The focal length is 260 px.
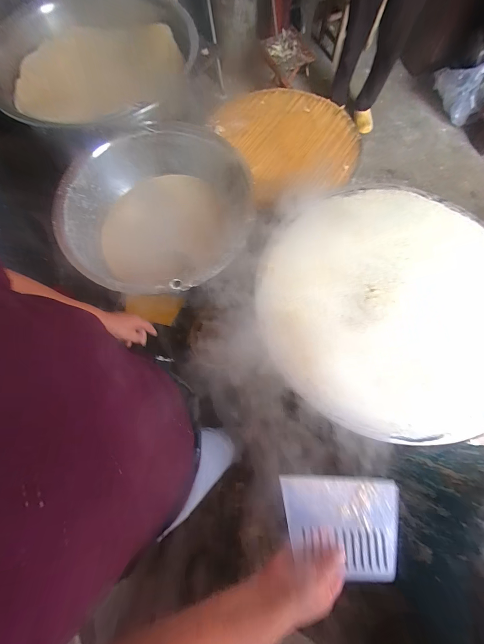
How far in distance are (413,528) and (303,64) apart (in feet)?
6.543

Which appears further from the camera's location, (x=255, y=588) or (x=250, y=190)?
(x=250, y=190)

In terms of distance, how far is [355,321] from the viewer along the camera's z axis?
1.848ft

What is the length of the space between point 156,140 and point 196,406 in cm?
81.6

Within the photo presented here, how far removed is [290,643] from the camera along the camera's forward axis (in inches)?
24.60

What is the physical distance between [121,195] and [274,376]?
768 mm

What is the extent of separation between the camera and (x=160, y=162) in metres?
0.849

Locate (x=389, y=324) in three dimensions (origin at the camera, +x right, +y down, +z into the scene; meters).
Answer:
(0.315, 0.006, 0.549)

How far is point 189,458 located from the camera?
1.305ft

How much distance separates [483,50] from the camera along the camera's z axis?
4.575ft

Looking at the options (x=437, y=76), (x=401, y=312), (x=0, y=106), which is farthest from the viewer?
(x=437, y=76)

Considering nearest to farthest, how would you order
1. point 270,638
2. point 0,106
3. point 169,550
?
point 270,638
point 0,106
point 169,550

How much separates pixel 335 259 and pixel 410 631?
48.47 inches

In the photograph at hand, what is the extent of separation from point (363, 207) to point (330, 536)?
67.9 centimetres

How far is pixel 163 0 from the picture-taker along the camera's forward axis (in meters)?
0.788

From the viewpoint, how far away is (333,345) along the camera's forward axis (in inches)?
21.93

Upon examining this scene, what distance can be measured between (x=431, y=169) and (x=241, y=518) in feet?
6.821

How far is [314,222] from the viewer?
0.626 metres

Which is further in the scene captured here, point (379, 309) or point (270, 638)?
point (379, 309)

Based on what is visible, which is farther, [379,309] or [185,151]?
[185,151]

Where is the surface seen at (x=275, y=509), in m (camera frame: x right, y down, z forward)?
(0.139, 0.774, 1.067)

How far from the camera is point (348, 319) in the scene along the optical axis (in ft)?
1.860

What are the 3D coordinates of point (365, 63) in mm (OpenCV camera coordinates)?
(750, -1570, 1565)
